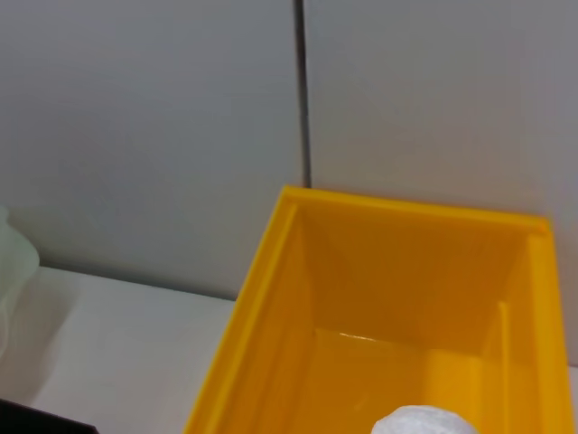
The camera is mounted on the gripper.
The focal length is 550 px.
the point at column 339, row 309 camera range: 36.6 centimetres.
depth at the point at column 301, row 183: 32.8 centimetres.
depth to the point at column 430, row 23: 24.7 centimetres.
the point at column 145, row 341 depth (from camera): 38.3 centimetres.
the point at column 278, row 302 camera range: 29.9 centimetres.
the point at column 339, row 309 to the point at column 278, row 302 straight line: 7.8 centimetres.
the point at column 148, row 196 depth value: 37.6 centimetres.
estimated 3D distance, the point at column 430, row 23 to the point at column 145, row 341: 27.4 centimetres.
